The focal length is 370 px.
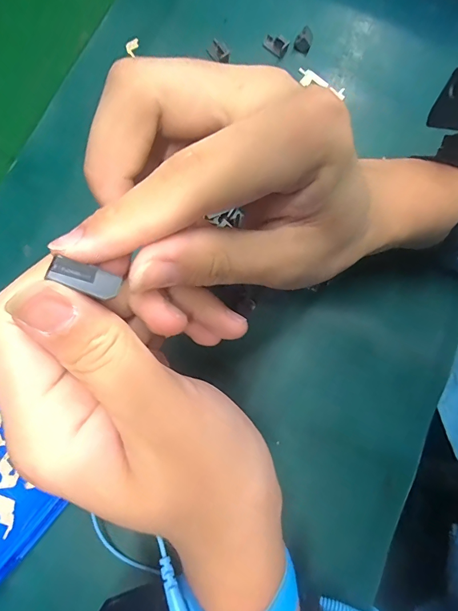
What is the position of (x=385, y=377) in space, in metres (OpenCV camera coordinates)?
(0.112, 0.051, 0.266)

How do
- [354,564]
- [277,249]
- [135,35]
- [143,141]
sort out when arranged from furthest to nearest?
1. [135,35]
2. [354,564]
3. [277,249]
4. [143,141]

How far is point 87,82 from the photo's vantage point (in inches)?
11.86

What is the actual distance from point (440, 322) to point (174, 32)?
1.029ft

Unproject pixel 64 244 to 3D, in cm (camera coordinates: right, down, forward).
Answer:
(-5.1, -1.9, 11.6)

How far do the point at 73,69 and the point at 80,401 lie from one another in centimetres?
29.7

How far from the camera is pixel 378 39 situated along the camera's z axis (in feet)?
1.04

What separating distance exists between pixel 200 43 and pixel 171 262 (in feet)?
0.88

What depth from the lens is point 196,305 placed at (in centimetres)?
15.7

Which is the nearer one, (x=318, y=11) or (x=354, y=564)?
(x=354, y=564)

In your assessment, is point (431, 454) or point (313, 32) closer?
point (313, 32)

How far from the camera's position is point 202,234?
13.1cm

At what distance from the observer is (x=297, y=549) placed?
0.25 metres

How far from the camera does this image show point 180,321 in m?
0.14

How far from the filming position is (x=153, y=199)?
0.380 ft

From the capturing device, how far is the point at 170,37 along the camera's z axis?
0.992ft

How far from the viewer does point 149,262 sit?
0.400 feet

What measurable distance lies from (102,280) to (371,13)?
35.6 centimetres

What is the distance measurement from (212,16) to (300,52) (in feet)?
0.26

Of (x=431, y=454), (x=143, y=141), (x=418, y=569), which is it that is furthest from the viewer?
(x=431, y=454)

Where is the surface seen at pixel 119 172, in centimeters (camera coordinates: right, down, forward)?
(-3.6, -4.4, 12.3)

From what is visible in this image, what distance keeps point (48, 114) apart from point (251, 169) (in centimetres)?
26.7

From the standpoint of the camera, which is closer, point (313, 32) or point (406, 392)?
point (406, 392)
